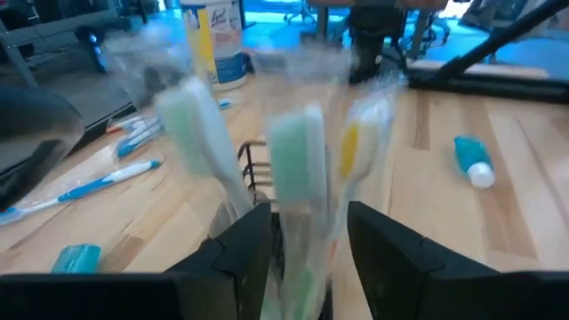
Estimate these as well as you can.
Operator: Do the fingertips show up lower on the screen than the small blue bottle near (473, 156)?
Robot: yes
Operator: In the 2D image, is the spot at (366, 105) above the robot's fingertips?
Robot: yes
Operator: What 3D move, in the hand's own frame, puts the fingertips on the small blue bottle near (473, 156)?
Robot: right 21.8 cm, down 5.7 cm and forward 23.6 cm
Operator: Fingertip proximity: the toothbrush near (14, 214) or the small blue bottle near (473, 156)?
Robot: the small blue bottle
